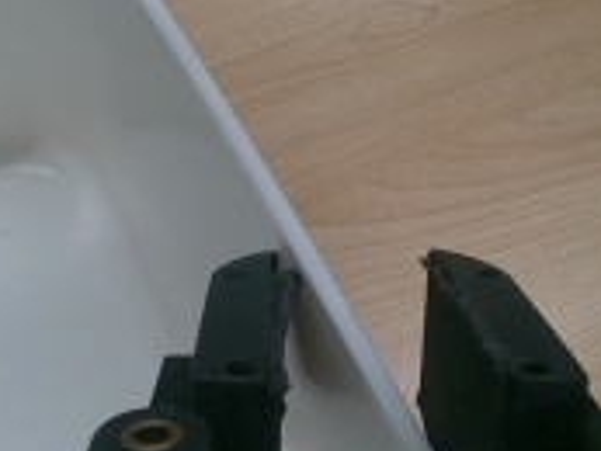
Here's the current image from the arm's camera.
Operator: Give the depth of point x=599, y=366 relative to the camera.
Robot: Roughly 200mm
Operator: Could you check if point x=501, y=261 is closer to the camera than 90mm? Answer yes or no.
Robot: No
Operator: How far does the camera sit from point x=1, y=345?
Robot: Roughly 193mm
